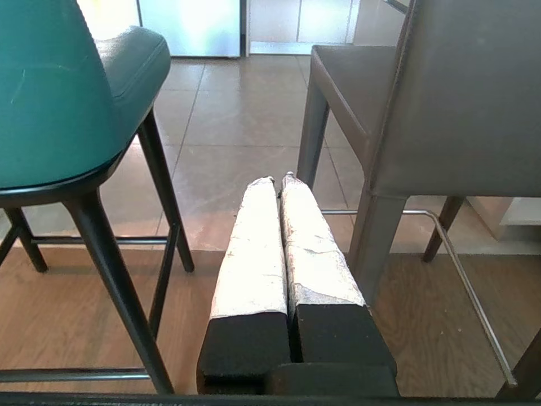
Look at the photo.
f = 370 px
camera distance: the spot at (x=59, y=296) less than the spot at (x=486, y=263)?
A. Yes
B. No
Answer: A
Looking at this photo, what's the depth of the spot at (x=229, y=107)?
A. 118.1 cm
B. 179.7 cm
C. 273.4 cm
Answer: B
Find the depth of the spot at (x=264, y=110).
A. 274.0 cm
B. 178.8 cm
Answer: B
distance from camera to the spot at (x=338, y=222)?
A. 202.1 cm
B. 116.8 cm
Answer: B
